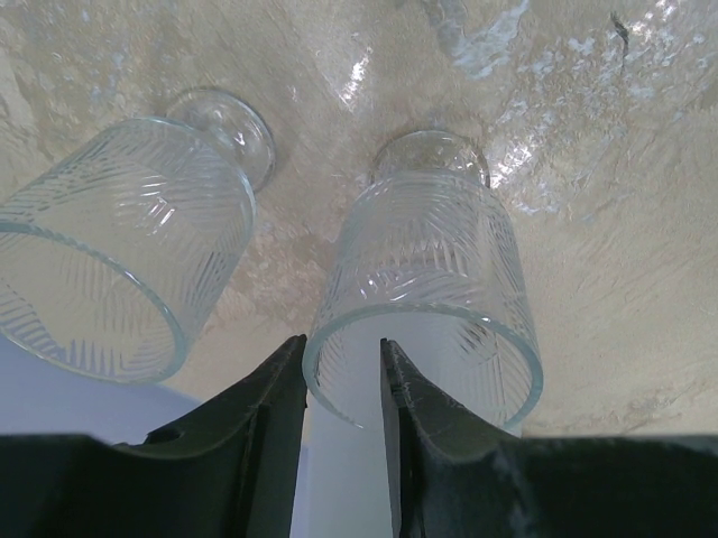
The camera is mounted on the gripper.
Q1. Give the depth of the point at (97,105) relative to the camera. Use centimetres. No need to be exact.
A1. Its depth is about 21 centimetres.

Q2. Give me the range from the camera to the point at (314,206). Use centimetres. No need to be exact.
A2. It's roughly 23 centimetres from the lens.

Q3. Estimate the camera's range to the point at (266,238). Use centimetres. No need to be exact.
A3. It's about 25 centimetres away.

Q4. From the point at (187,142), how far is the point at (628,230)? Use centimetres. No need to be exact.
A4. Looks like 20 centimetres.

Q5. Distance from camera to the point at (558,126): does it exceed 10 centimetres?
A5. yes

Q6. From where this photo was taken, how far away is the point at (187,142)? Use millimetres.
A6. 152 millimetres.

